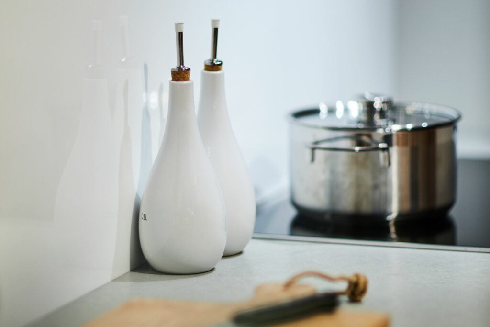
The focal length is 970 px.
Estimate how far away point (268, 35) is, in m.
1.48
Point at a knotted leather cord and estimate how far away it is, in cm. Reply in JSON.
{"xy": [351, 285], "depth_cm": 96.5}
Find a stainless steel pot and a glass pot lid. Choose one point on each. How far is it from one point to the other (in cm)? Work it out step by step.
Stainless steel pot: pixel (373, 159), depth ≈ 127.5 cm
Glass pot lid: pixel (376, 115), depth ≈ 138.9 cm
Difference in the image plane ≈ 6.7 cm
Depth difference = 138.9 − 127.5 = 11.4 cm
Distance = √(difference in the image plane² + depth difference²) = √(6.7² + 11.4²) = 13.2 cm
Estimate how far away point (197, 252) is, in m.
1.03
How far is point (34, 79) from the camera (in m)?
0.92
